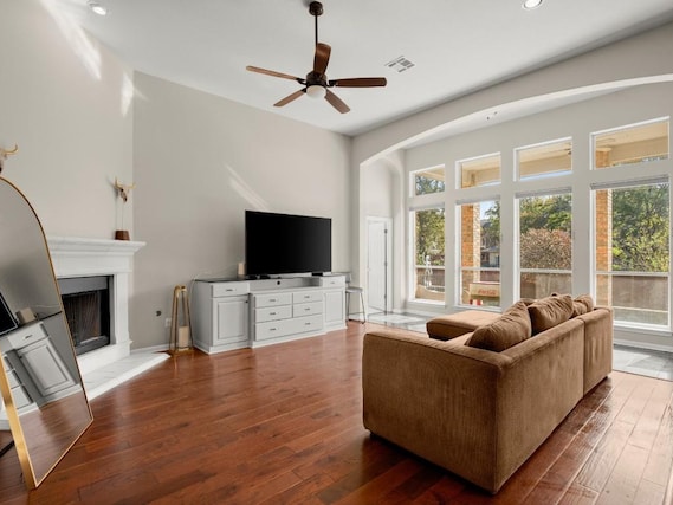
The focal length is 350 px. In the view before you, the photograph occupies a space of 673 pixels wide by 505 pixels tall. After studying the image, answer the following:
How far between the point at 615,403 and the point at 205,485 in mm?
3117

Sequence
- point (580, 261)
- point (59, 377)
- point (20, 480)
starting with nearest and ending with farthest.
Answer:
1. point (20, 480)
2. point (59, 377)
3. point (580, 261)

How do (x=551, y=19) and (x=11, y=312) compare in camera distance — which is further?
(x=551, y=19)

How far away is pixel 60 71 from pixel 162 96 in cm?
129

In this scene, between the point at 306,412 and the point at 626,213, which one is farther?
the point at 626,213

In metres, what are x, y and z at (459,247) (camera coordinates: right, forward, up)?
(2.31, 6.70, 0.09)

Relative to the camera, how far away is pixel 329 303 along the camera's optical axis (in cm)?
556

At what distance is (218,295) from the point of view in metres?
4.35

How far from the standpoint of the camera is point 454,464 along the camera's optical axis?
1884 millimetres

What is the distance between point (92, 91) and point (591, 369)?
17.6 feet

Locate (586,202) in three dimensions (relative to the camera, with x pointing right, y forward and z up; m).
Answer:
(3.60, 5.18, 0.72)

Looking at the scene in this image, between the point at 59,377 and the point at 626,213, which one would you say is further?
the point at 626,213

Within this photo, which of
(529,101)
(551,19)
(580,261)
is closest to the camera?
(551,19)

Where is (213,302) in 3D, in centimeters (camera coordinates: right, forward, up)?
(-150, 431, -61)

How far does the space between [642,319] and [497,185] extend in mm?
2793

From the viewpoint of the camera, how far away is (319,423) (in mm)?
2512

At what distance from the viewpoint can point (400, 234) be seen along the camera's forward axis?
7479mm

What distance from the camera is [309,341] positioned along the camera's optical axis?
4.90 meters

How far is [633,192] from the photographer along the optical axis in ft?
16.0

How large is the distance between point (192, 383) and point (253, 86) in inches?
143

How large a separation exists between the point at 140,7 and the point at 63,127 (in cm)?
129

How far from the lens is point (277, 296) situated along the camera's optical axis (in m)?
4.80

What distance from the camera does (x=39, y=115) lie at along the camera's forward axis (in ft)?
9.89
